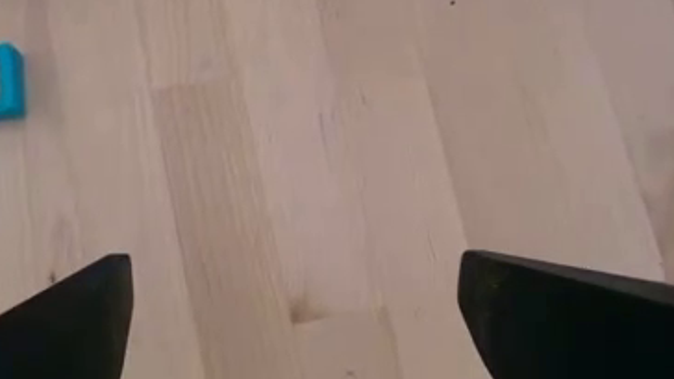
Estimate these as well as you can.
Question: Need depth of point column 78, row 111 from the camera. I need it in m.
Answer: 0.29 metres.

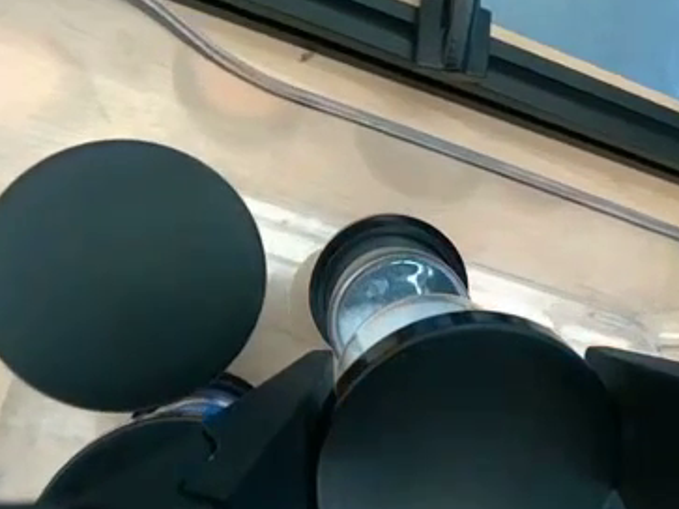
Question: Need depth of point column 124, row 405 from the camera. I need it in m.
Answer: 0.10 metres.

